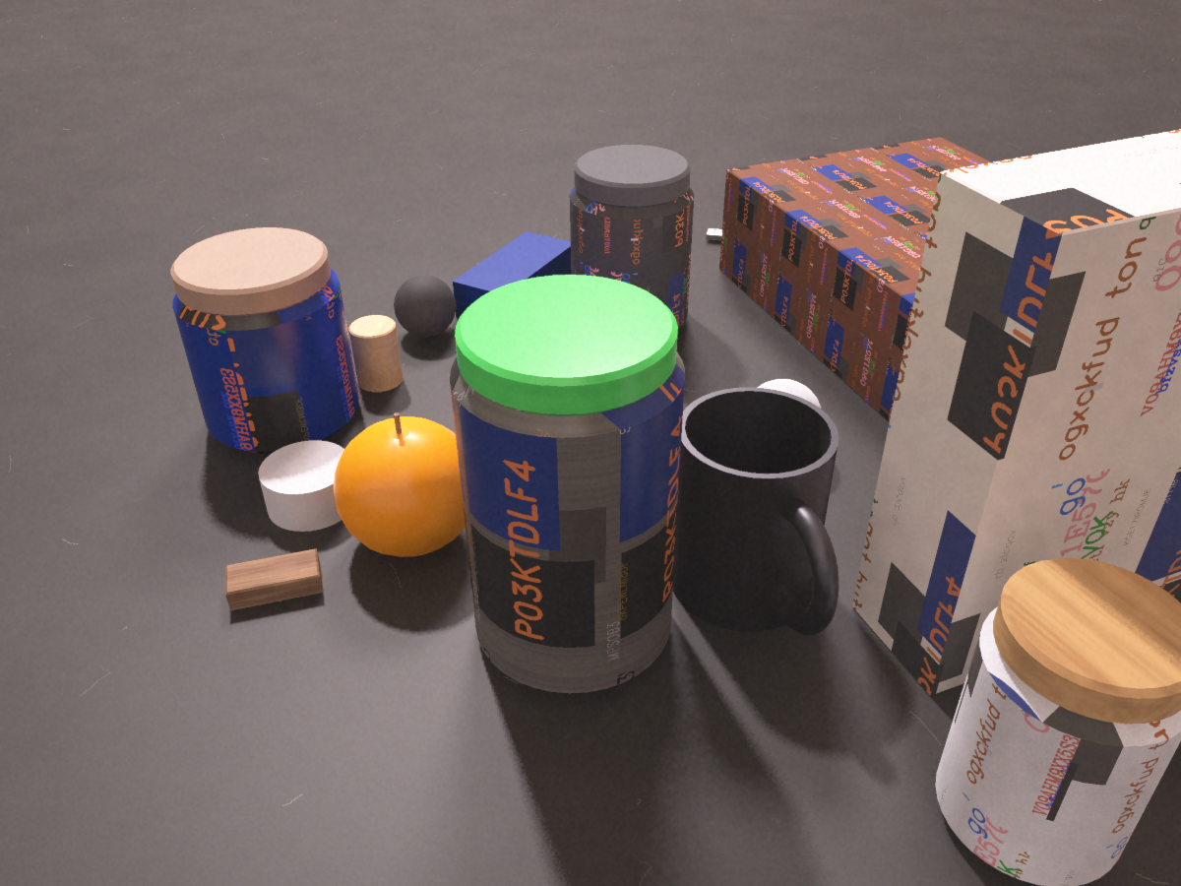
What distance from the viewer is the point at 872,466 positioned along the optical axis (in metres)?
0.536

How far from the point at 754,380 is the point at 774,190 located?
13.8 centimetres

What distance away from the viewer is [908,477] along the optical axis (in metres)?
0.388

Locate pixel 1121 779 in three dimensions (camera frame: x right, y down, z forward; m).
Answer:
(0.160, 0.101, 0.301)

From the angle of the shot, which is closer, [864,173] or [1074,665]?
[1074,665]

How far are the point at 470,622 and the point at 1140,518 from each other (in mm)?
280

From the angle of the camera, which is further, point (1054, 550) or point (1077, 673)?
point (1054, 550)

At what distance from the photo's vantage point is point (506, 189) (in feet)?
2.831

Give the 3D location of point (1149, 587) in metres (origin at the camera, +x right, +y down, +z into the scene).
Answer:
(0.177, 0.046, 0.317)

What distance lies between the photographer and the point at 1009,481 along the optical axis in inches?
13.68

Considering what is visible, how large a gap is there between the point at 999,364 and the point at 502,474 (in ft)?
0.557

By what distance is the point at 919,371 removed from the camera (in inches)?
14.43

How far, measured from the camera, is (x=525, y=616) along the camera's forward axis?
38.4cm

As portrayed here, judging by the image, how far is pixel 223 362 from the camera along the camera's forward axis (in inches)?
20.06

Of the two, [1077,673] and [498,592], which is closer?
[1077,673]

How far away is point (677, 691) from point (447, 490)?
5.29 inches

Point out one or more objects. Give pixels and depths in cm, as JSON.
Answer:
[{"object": "mug", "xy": [756, 514], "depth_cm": 40.0}]

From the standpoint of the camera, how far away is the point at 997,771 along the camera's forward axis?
321 millimetres
